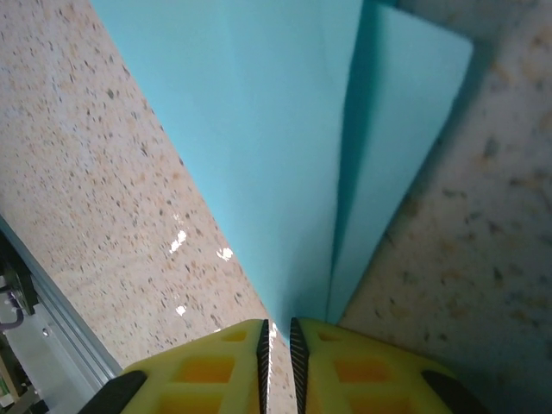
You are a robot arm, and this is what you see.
depth from camera for pixel (36, 216) -> 24.4 centimeters
depth from camera for pixel (337, 250) -> 7.4 centimeters
depth from camera for pixel (175, 312) -> 14.2 centimeters
depth from camera for pixel (122, 314) -> 18.9 centimeters
